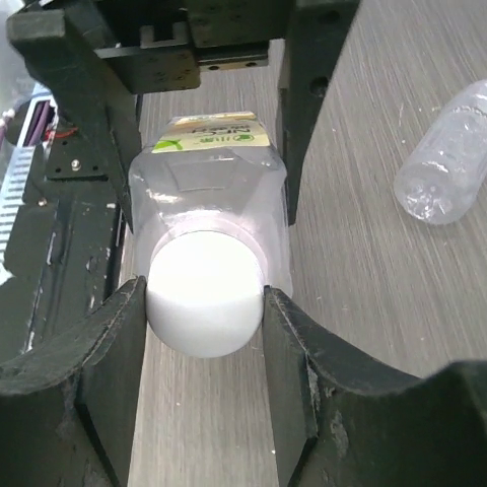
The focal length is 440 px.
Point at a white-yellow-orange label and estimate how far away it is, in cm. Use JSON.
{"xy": [200, 132], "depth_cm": 20.6}
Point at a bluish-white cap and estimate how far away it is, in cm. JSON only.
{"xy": [206, 279], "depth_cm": 13.8}
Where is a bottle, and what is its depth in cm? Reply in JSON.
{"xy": [448, 164], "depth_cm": 34.8}
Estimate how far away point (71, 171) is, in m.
0.46
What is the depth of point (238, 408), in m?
0.33
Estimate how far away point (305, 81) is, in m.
0.18
